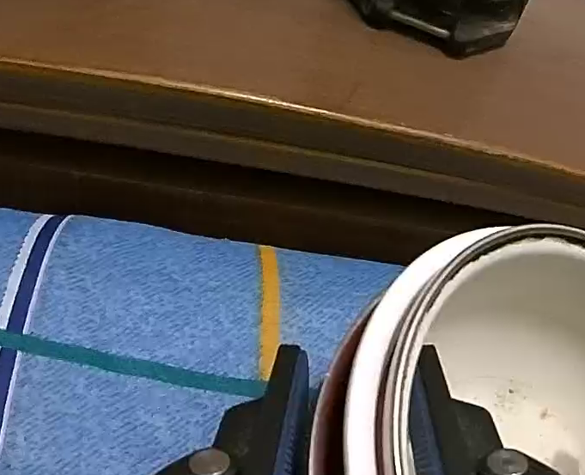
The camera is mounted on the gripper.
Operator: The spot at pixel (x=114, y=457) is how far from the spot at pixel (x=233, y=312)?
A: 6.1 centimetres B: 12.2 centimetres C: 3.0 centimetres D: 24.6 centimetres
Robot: A: 6.1 centimetres
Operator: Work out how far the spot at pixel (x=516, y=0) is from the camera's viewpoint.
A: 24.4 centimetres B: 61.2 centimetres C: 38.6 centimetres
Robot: A: 24.4 centimetres
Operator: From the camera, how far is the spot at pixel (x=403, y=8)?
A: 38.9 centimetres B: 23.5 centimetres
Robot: B: 23.5 centimetres
